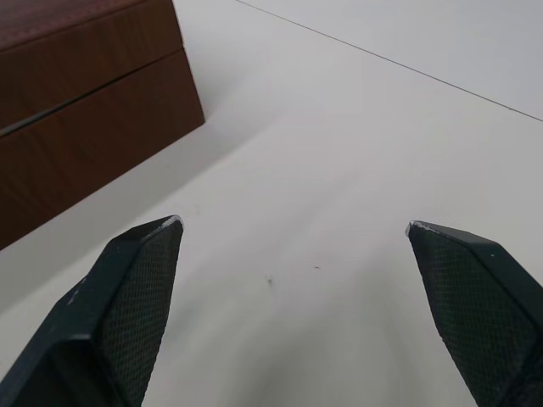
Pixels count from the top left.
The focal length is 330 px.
What distance is the point at (312,231) from the camera at, in mm? A rough figure will do.
157 millimetres

Estimate the camera's range to the point at (113,94). Use mm. A rough figure will do.
160 millimetres

Is the point at (493,293) more in the foreground than the point at (333,306)? Yes or no?
yes

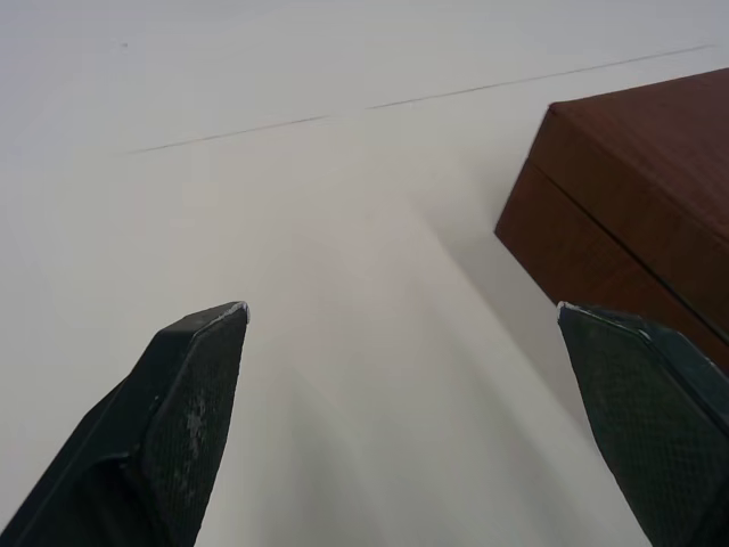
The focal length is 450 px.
What distance is the point at (575,209) from the camera at, in mm? A rough figure will do.
194 millimetres

Estimate the camera's range to the point at (480,411). Use mm. A rough figure will do.
180 millimetres

Is the point at (546,271) more in the foreground than the point at (422,384)? Yes or no?
no

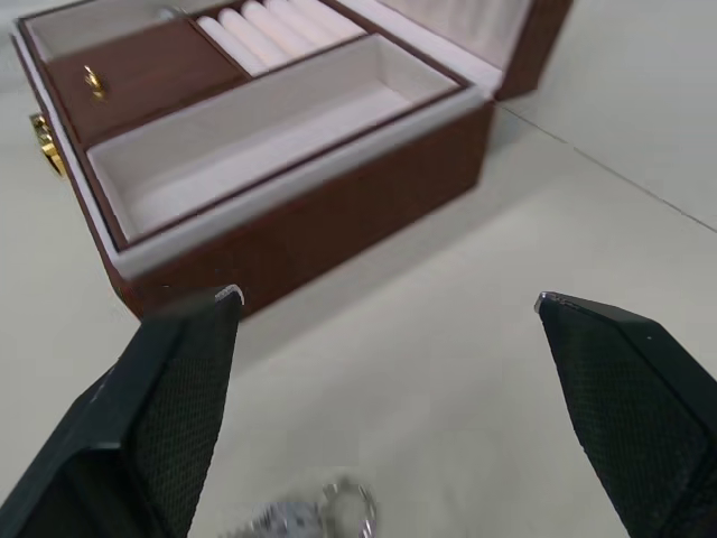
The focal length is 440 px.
What distance is the point at (297,343) from the camera at, in mm? A rough figure will do.
189 millimetres

Estimate the camera's range to the point at (431,57). Use mm. A rough figure will do.
203 millimetres

Is the point at (202,374) more in the foreground than the point at (505,71)? Yes or no?
yes

